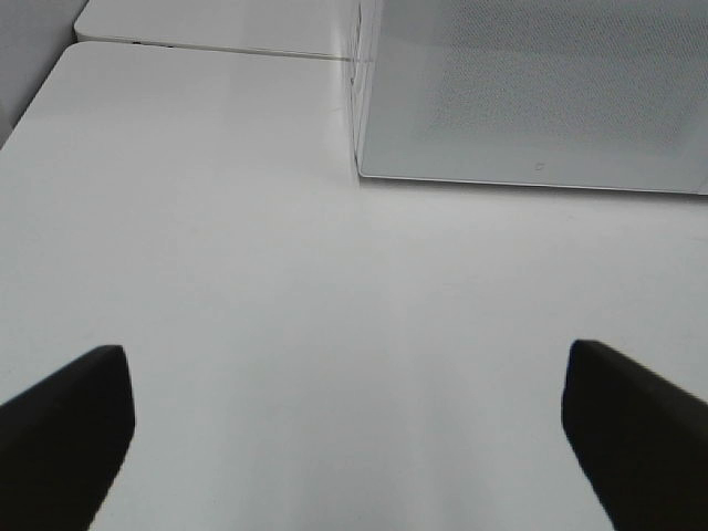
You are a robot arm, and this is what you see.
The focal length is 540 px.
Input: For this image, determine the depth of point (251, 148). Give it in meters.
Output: 0.552
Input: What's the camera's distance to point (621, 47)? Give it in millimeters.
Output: 417
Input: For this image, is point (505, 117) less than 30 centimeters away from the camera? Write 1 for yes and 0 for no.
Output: 0
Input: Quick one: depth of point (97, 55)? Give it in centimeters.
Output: 64.2
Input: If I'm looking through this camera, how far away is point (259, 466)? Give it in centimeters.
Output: 34.0
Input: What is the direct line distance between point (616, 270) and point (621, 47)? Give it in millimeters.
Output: 183
